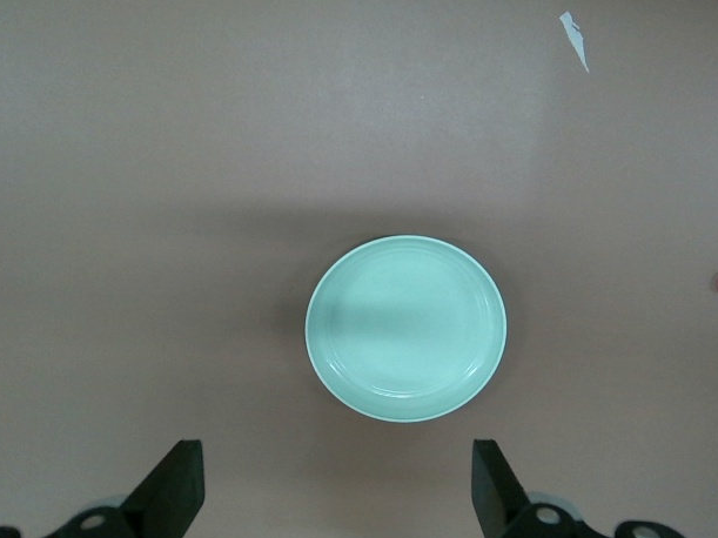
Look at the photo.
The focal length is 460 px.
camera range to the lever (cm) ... No lever visible
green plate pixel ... (407, 330)
